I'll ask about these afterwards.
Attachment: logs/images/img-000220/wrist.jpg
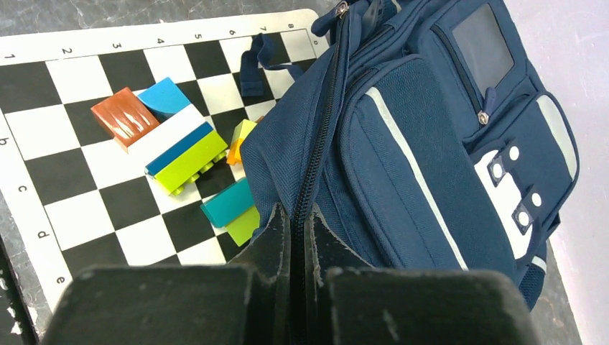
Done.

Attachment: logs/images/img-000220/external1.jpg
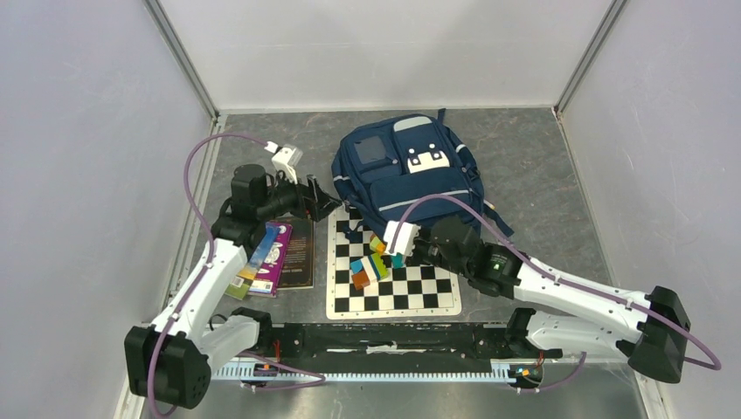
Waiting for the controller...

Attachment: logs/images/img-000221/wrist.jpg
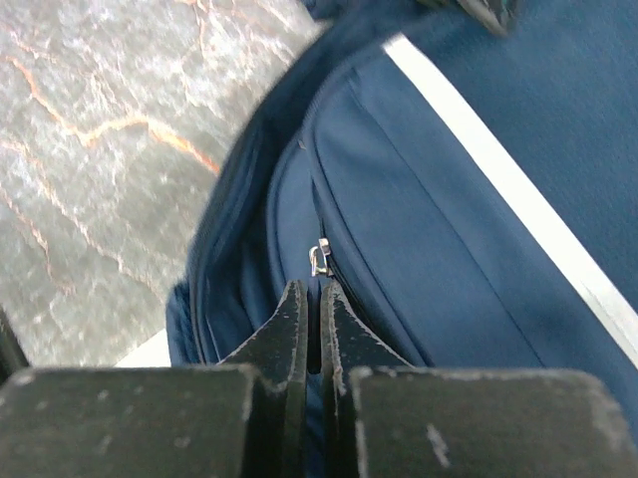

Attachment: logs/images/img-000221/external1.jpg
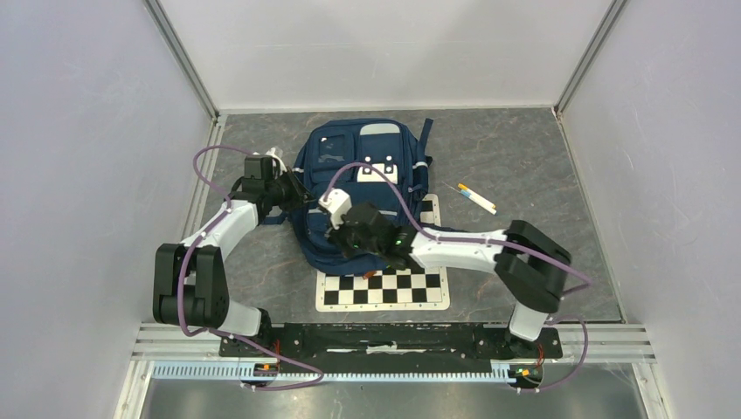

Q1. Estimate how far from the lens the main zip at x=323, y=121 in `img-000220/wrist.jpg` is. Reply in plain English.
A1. It's roughly 15.2 cm from the lens.

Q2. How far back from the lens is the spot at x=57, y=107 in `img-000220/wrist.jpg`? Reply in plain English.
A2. Its depth is about 24.7 cm.

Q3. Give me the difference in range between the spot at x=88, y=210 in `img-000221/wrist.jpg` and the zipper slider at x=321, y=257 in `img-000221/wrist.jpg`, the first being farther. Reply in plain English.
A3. About 11.5 cm.

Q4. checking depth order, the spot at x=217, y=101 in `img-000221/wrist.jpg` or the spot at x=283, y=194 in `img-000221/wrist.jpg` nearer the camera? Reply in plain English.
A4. the spot at x=283, y=194 in `img-000221/wrist.jpg`

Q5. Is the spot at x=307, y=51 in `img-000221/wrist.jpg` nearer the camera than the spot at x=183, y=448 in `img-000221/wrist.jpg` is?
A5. no

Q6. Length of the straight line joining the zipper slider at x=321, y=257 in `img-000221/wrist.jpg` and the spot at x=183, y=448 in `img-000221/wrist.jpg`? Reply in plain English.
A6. It comes to 13.4 cm.

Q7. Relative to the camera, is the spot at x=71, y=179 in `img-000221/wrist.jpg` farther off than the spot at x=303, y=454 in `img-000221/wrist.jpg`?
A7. yes

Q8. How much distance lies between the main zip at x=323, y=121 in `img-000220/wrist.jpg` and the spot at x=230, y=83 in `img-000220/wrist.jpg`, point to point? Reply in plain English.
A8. About 19.7 cm, straight-line.

